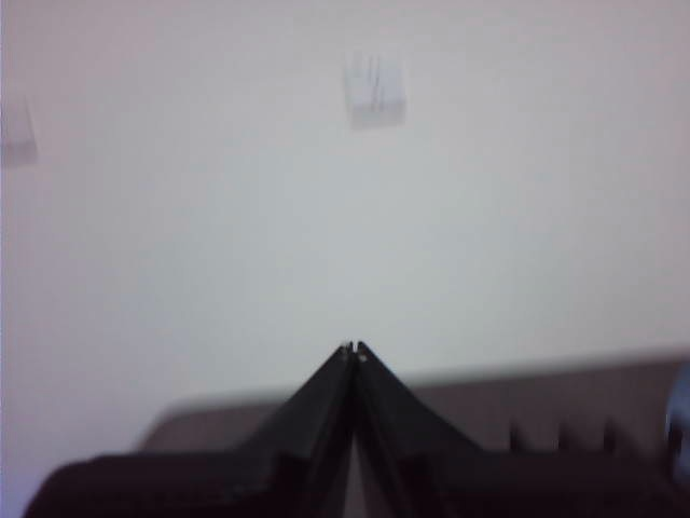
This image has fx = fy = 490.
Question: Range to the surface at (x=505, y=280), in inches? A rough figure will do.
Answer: ~32 inches.

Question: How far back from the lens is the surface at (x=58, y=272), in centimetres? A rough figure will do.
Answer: ~78 centimetres.

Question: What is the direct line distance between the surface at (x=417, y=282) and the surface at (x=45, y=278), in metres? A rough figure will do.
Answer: ~0.60 metres.

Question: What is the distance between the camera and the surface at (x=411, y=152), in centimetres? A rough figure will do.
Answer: ~76 centimetres.

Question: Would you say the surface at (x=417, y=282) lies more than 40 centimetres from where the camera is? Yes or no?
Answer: Yes.

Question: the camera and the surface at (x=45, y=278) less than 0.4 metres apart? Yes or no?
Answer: No.

